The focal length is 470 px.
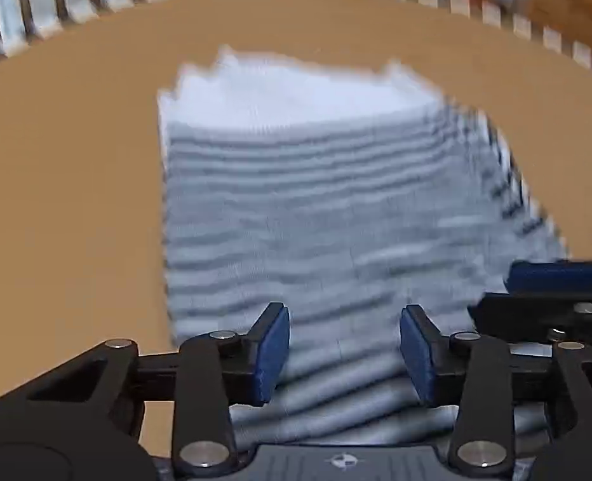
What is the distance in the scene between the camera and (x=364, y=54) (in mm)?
398

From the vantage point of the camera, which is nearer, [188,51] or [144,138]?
[144,138]

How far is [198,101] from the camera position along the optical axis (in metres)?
0.287

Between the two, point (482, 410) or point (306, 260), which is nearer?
point (482, 410)

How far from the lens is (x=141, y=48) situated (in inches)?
14.48

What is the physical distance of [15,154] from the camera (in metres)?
0.267

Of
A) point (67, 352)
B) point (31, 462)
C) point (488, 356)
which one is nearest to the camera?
point (31, 462)

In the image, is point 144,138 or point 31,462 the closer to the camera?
point 31,462

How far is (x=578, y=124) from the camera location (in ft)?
1.213

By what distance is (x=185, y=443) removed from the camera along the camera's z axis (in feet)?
0.216

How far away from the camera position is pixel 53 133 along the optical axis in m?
0.284

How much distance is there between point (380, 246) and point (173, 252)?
0.098 metres

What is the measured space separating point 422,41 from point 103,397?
45.4 cm

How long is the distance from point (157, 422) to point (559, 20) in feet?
3.587

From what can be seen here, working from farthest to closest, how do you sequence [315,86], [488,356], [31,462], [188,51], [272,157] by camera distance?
1. [188,51]
2. [315,86]
3. [272,157]
4. [488,356]
5. [31,462]

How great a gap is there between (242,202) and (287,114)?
0.081 m

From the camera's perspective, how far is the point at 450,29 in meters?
0.474

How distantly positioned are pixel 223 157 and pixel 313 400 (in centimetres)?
14.5

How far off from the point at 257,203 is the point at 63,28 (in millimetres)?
315

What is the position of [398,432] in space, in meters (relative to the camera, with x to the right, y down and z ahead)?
(0.037, 0.074, 0.169)

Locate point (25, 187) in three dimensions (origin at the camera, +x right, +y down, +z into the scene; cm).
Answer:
(-16.2, -2.8, 24.9)

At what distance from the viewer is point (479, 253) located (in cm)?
22.7

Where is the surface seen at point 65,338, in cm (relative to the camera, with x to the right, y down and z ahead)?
(-10.3, 4.5, 19.3)
